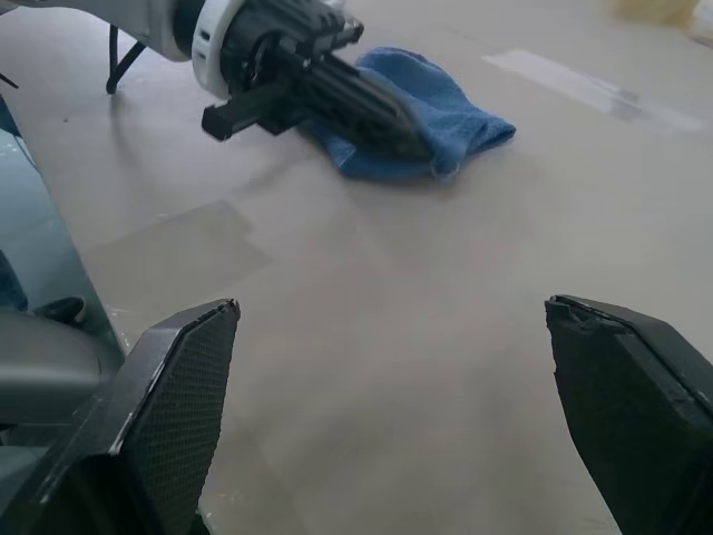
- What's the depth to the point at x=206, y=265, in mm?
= 192
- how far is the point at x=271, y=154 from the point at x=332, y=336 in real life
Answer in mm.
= 139
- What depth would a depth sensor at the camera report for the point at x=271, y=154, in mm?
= 259
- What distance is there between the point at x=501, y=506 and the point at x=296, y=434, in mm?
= 61
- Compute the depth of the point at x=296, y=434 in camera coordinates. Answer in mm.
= 132
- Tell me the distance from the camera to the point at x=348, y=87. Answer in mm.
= 209
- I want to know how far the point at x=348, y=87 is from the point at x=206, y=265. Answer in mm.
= 107
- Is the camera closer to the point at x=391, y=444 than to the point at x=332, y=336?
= yes
